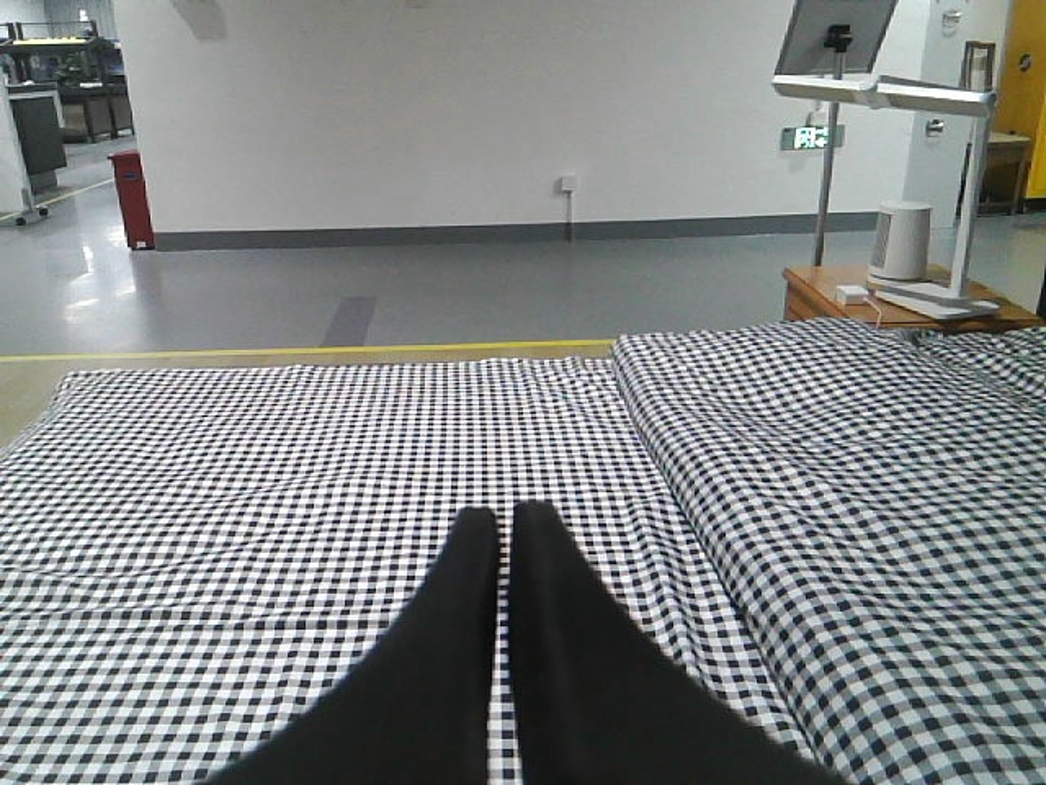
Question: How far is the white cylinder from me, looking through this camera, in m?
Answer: about 1.89 m

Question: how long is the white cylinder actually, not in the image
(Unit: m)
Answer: about 0.18 m

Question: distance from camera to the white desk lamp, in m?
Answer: about 1.53 m

